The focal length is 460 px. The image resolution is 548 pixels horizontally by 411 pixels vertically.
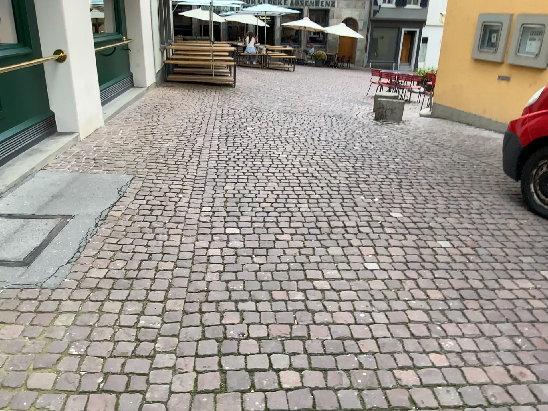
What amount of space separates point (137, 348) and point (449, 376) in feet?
4.84

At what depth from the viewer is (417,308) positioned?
2619 mm

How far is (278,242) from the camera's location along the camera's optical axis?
3.34 m

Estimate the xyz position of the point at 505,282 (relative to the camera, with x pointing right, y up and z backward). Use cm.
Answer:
(155, -51, -300)

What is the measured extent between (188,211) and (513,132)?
3.06 metres

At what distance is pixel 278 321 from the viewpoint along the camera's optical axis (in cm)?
243

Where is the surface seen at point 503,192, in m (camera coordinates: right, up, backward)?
(2.37, 0.13, -4.61)

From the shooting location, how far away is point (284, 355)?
7.17ft

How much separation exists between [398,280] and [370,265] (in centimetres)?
22

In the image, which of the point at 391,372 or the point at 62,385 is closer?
the point at 62,385

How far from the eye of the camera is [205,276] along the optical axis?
9.32 ft

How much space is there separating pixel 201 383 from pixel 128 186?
263cm

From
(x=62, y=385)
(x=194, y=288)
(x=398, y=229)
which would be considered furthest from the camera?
(x=398, y=229)

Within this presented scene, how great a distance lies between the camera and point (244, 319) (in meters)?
2.44

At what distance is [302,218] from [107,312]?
1813 mm

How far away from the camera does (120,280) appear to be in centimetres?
272

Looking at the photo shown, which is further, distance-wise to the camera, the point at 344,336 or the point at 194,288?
the point at 194,288

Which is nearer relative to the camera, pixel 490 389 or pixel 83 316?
pixel 490 389

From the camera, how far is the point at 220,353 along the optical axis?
2.18 metres

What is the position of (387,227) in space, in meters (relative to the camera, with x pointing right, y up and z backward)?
(0.96, -0.17, -3.69)

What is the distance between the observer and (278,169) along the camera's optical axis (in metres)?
4.93

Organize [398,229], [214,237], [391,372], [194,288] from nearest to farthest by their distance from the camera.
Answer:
[391,372]
[194,288]
[214,237]
[398,229]

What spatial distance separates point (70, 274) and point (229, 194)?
5.75 feet
